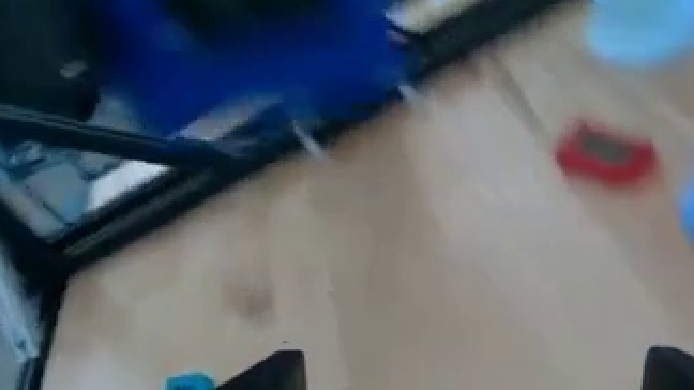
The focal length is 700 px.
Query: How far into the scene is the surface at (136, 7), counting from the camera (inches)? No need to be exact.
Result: 3 in.
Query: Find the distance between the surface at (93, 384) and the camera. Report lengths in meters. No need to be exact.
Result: 0.59 m.
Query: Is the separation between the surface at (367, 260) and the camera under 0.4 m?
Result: Nope.
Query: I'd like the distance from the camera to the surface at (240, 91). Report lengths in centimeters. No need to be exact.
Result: 9 cm.
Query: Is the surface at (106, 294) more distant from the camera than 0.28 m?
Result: Yep.
